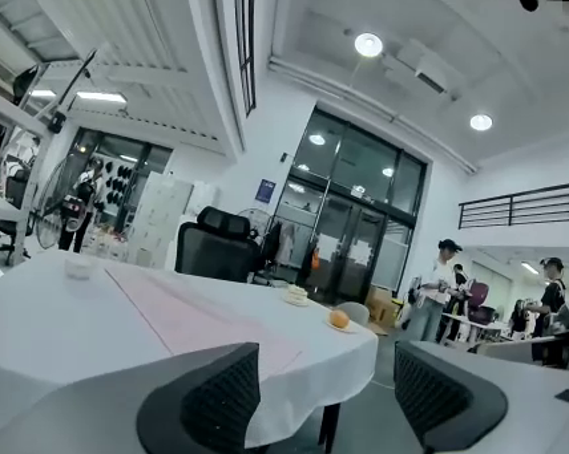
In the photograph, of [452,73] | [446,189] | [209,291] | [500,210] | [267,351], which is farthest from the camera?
[446,189]

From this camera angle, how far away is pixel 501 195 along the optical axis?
321.8 cm

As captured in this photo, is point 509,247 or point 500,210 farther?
point 500,210

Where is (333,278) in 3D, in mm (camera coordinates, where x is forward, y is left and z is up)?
(4407, -1089, -1179)

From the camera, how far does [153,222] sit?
3.57 meters

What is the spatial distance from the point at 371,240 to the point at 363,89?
3755mm

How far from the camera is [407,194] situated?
4.72 meters

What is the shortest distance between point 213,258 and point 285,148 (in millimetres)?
3619

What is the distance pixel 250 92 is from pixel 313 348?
4485mm

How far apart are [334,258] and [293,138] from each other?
9.414 ft

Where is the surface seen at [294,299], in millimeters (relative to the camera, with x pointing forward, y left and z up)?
(932, -40, -348)

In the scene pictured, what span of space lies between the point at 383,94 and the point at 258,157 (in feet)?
11.11

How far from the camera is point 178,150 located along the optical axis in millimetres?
4128

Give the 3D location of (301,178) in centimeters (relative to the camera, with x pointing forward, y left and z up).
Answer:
(451.4, -35.5, 110.2)

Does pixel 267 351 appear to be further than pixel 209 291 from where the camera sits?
No

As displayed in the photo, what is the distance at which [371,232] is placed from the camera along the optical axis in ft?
15.17

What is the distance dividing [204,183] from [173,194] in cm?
60.2

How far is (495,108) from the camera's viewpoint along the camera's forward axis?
2.70 metres

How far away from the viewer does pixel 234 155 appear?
3.97 m

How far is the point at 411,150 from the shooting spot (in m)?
4.62

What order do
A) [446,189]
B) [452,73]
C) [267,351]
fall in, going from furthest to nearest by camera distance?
[446,189], [452,73], [267,351]

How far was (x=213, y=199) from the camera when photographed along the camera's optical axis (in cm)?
380.4
